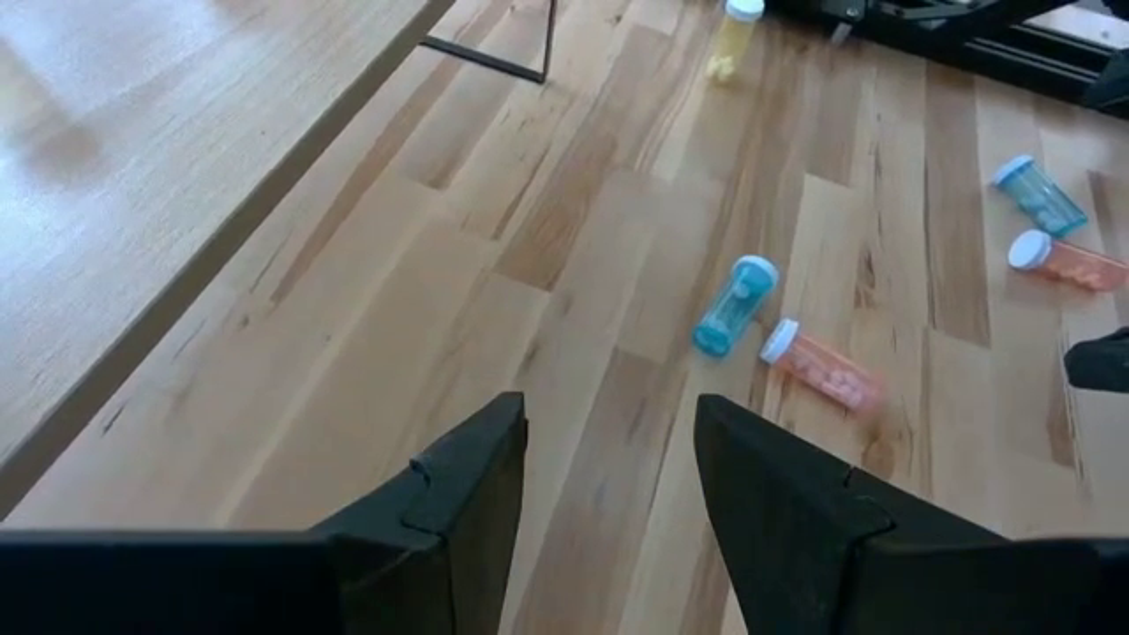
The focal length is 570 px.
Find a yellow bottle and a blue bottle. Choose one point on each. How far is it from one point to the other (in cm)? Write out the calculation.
Yellow bottle: at (731, 55), depth ≈ 44.0 cm
Blue bottle: at (724, 325), depth ≈ 32.0 cm
Gap across the image ≈ 21.2 cm
Depth gap = 44.0 − 32.0 = 12.0 cm
Distance = √(gap across the image² + depth gap²) = √(21.2² + 12.0²) = 24.4 cm
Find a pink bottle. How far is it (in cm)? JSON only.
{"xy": [794, 353], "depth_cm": 31.6}
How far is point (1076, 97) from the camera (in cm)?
49.5
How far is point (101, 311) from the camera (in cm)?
14.3
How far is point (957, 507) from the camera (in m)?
0.297
